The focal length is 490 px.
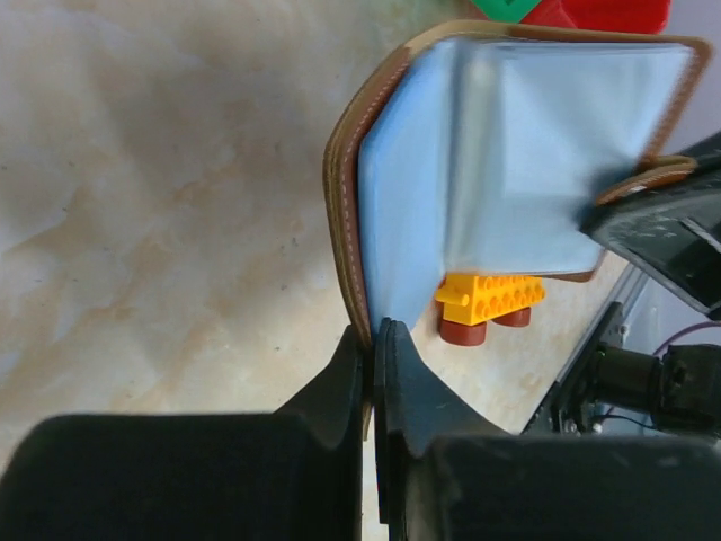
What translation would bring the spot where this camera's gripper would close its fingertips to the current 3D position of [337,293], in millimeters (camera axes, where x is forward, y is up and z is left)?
(79, 9, 16)

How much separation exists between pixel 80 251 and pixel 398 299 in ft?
0.311

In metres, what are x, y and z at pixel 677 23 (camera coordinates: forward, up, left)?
(0.576, 0.303, -0.389)

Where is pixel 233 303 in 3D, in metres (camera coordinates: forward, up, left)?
(0.188, -0.013, 0.048)

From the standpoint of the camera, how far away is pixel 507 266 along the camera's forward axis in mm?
183

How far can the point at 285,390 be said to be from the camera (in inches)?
8.37

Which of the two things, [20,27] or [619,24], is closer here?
[20,27]

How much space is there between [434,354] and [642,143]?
0.177 metres

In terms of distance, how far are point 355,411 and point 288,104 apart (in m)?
0.144

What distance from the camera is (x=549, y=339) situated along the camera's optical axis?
441 millimetres

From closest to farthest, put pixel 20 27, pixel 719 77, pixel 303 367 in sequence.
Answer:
pixel 20 27
pixel 303 367
pixel 719 77

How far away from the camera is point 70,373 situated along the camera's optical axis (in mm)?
148

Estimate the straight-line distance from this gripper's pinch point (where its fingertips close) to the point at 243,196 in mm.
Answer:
77

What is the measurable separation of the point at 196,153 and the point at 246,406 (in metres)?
0.100

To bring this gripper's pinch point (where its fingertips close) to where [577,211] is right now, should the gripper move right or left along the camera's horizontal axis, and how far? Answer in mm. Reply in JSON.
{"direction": "right", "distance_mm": 72}

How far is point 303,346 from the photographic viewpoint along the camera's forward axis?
217 mm

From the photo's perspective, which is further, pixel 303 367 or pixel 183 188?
pixel 303 367

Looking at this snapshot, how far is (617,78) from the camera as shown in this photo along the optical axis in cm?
13.5

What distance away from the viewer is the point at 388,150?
0.376ft

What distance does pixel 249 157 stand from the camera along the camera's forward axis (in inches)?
7.25

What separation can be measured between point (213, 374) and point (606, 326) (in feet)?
1.614

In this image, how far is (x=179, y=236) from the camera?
0.168m

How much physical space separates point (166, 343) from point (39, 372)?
3.8cm

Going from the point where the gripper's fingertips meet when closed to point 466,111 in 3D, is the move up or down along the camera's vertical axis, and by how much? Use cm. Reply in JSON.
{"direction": "up", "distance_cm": 6.6}

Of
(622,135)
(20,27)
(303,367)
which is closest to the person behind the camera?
(20,27)

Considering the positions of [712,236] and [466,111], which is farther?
[712,236]

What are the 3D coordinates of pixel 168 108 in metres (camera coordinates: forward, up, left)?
(0.159, 0.052, 0.062)
